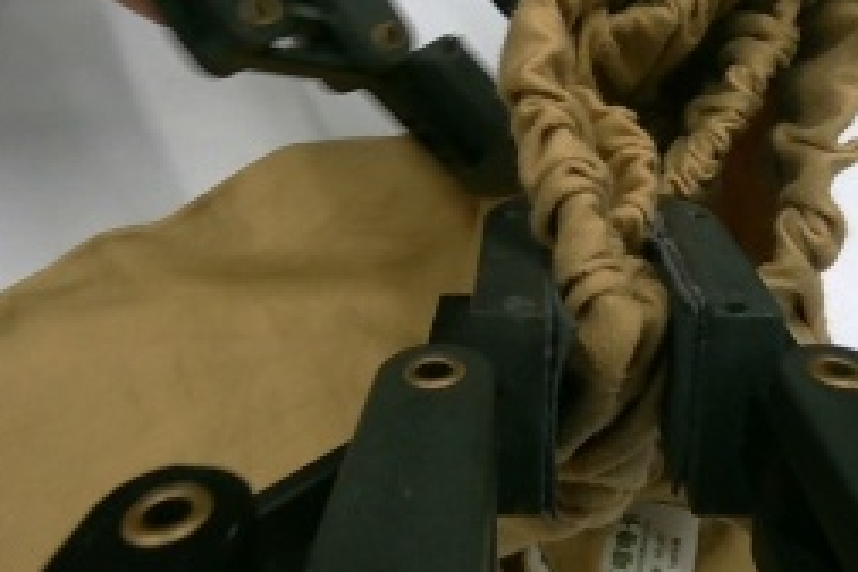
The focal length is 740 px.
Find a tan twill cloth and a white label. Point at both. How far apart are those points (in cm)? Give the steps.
Tan twill cloth: pixel (192, 345), depth ≈ 18.4 cm
White label: pixel (648, 563), depth ≈ 14.9 cm
Difference across the image ≈ 11.5 cm
Depth difference = 18.4 - 14.9 = 3.5 cm
Distance = √(difference across the image² + depth difference²) = √(11.5² + 3.5²) = 12.0 cm
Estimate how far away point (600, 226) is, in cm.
8.8
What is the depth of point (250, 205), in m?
0.20
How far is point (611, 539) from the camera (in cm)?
15.1
